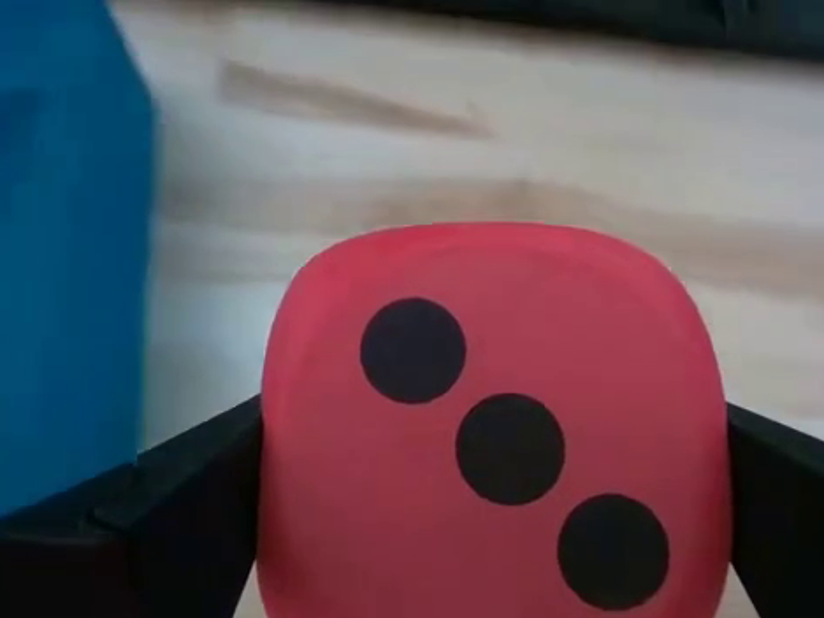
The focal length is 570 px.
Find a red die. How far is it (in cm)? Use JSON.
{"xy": [496, 431], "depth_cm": 8.6}
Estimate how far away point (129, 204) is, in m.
0.185
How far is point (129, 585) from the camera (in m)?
0.060
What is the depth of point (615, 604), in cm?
8.5
